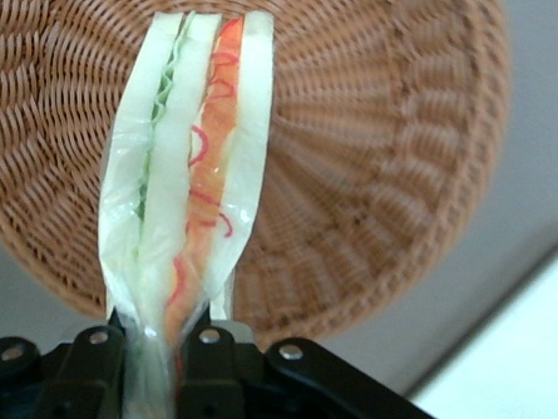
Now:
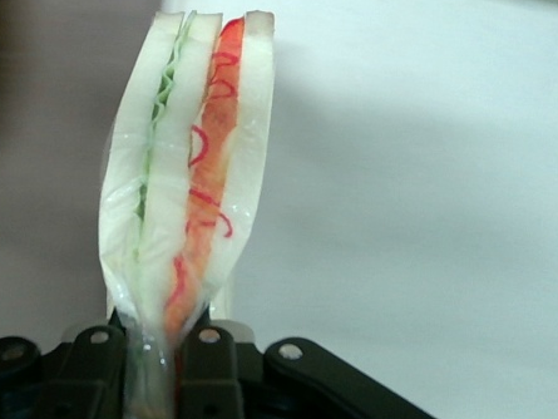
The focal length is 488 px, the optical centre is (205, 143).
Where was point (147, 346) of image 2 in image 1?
moved
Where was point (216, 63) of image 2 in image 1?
moved
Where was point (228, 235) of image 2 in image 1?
moved
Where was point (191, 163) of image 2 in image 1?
moved
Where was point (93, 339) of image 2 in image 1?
on the gripper
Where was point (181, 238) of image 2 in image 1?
moved
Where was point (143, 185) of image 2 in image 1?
moved
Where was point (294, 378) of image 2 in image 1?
on the gripper
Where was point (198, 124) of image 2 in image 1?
moved
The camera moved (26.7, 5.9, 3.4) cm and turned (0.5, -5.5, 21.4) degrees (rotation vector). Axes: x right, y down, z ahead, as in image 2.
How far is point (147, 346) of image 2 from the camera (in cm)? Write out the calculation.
Match in image 1: it moved, so can't triangulate
Depth ≈ 12.3 cm
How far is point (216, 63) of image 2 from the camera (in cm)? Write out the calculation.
Match in image 1: it moved, so can't triangulate
Depth ≈ 16.9 cm
